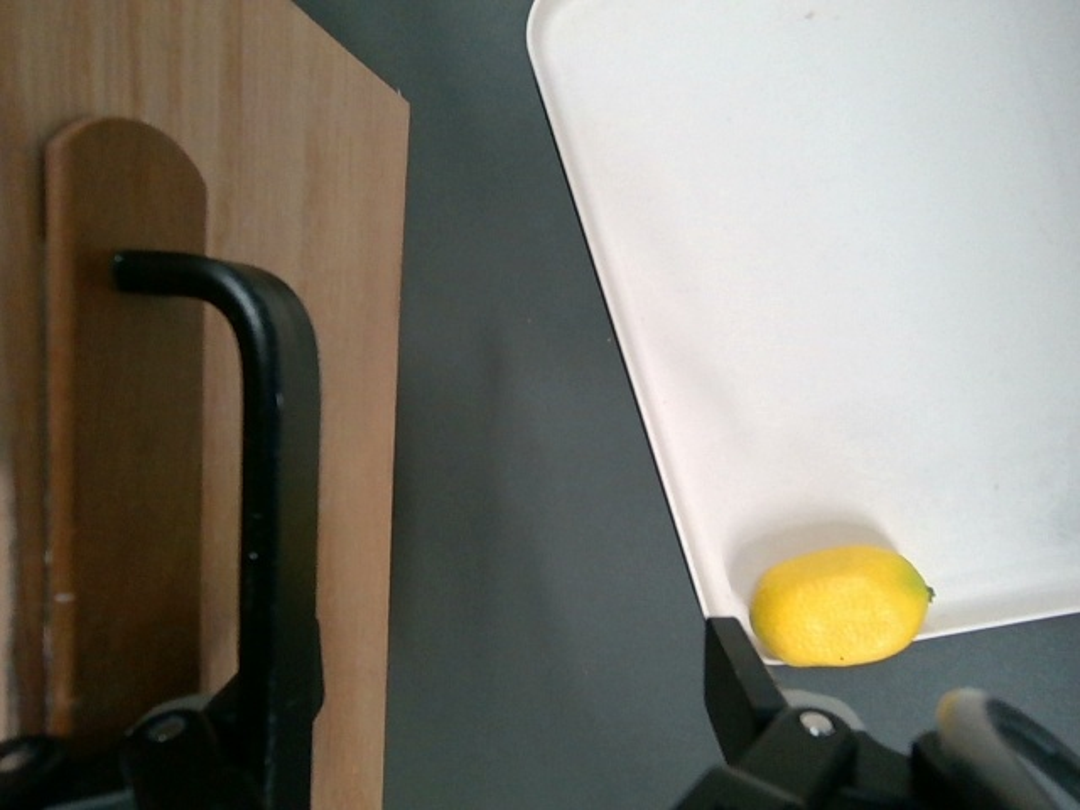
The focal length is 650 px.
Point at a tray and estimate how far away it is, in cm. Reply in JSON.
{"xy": [827, 193], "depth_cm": 32.4}
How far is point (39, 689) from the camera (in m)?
0.10
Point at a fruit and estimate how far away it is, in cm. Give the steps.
Position in the image: (841, 606)
Opposite edges: (841, 547), (841, 665)
Span in pixels = 665 - 547 = 118 px
Real span: about 5.4 cm
Distance = focal length * real span / span in pixels = 650 * 5.4 / 118 = 29.7 cm
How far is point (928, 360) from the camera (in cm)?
31.9
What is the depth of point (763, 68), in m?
0.33
